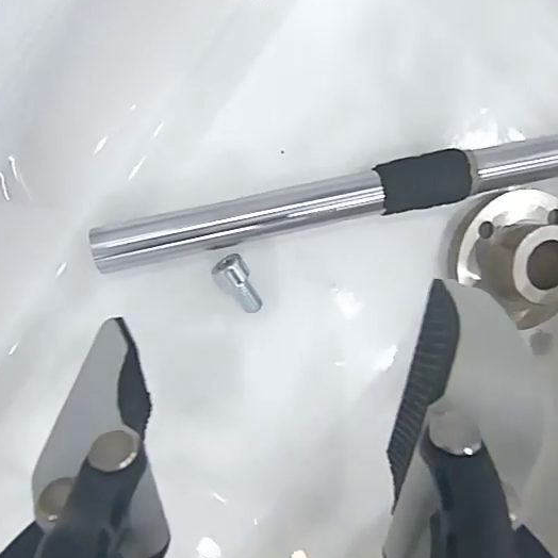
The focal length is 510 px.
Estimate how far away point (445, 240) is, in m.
0.208
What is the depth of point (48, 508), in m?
0.078
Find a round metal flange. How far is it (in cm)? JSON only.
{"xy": [524, 256], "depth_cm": 18.5}
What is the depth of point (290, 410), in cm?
21.9
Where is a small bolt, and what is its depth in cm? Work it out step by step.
Location: (235, 284)
Endpoints: (223, 259), (250, 313)
Span in pixels = sqrt((250 - 223)^2 + (313 - 259)^2) = 60 px
Physical span: about 2.4 cm
Distance from the camera = focal length * physical span / span in pixels = 510 * 2.4 / 60 = 20.4 cm
